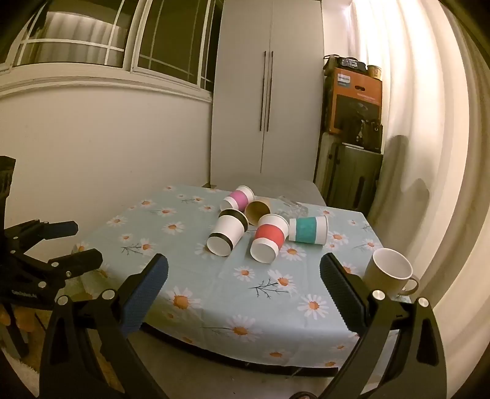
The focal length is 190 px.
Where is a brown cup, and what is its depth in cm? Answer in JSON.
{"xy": [257, 208], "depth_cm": 49.9}
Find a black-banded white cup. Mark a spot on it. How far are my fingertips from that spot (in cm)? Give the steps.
Where the fingertips would meet: pixel (243, 255), depth ~ 12.9 cm
Black-banded white cup: pixel (232, 225), depth ~ 39.1 cm
Forward = object depth - fingertip depth = 39.1 - 12.9 = 26.2 cm
Right of the fingertips ~ -2.2 cm
Down from the fingertips ~ 0.8 cm
Straight-line distance = sqrt(forward**2 + right**2 + down**2) = sqrt(26.2**2 + (-2.2)**2 + 0.8**2) = 26.3 cm
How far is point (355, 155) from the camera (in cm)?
102.1
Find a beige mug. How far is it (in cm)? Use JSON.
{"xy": [386, 263], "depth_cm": 28.3}
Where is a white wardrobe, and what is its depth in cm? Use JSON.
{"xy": [269, 63], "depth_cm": 132.4}
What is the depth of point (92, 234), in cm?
38.2
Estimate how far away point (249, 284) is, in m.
0.315
